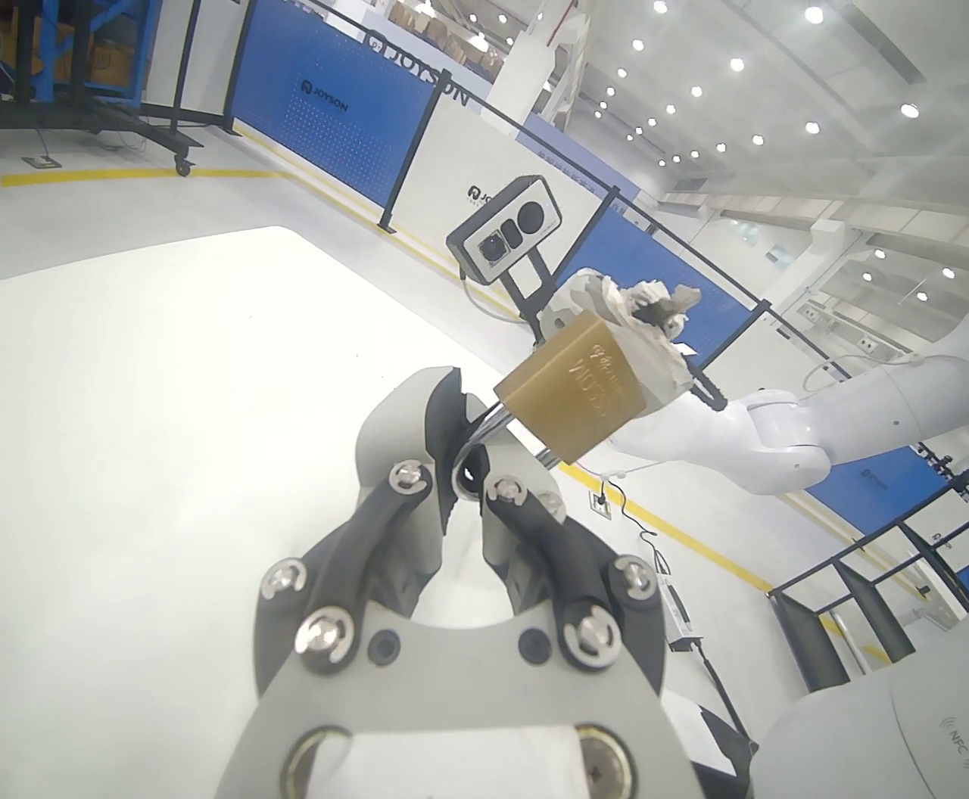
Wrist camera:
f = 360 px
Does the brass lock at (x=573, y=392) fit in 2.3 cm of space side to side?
nope
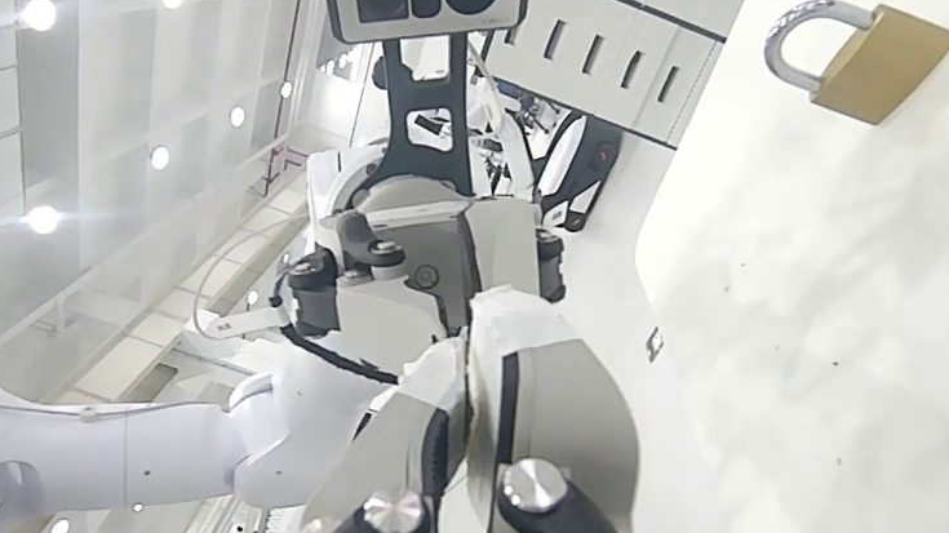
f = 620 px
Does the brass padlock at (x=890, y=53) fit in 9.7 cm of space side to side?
yep
